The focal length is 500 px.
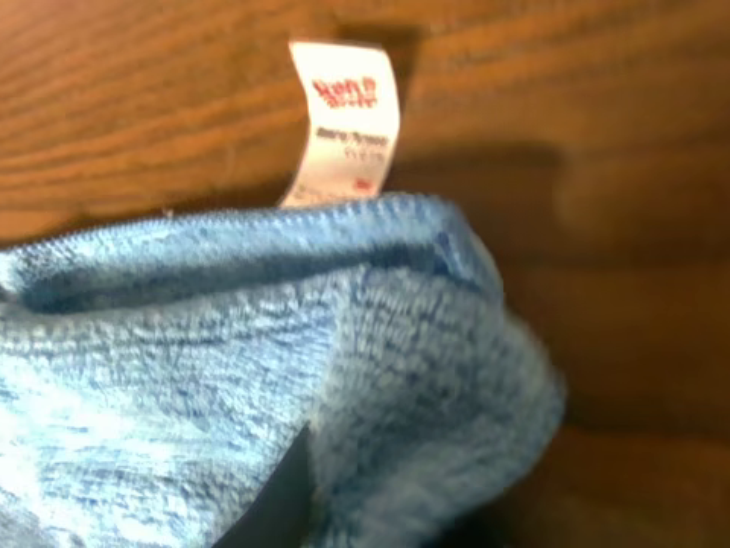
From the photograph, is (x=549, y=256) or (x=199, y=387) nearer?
(x=549, y=256)

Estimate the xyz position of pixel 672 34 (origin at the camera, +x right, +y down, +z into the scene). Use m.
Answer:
(0.044, -0.034, 0.071)

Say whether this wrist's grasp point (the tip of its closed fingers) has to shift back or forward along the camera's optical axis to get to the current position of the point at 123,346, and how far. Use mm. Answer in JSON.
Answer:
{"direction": "forward", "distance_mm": 28}

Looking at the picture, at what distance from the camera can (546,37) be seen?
7.9 centimetres

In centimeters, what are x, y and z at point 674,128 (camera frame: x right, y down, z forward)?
(4.5, -2.1, 7.2)

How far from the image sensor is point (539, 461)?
86 mm

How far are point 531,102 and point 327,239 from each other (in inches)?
1.74

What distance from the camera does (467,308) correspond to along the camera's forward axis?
8.3 centimetres

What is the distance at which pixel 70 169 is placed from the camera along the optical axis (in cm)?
15.1

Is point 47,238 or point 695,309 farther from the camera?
point 47,238

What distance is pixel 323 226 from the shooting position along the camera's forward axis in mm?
98

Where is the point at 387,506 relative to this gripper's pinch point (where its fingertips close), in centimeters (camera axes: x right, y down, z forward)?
(0.6, 0.2, -1.8)

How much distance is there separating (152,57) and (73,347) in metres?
0.080

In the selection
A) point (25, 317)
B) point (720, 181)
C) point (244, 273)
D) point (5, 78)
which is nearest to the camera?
point (720, 181)

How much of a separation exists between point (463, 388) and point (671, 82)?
0.181 ft

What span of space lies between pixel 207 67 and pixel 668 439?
120 millimetres

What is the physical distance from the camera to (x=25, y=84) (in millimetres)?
162

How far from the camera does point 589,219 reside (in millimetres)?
78

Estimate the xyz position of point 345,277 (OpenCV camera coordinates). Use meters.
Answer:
(-0.004, 0.001, 0.092)

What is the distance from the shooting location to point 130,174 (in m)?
0.136

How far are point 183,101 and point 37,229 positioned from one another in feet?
0.274

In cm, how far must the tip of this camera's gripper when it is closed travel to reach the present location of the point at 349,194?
5.1

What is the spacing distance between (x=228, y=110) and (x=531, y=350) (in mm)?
85

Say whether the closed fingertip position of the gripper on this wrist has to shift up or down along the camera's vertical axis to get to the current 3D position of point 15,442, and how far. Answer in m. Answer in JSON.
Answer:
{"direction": "down", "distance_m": 0.021}

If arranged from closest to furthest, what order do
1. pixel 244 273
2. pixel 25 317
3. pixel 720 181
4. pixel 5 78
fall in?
pixel 720 181 < pixel 244 273 < pixel 25 317 < pixel 5 78

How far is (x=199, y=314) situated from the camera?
4.43 inches

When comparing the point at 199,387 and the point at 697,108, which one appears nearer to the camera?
the point at 697,108
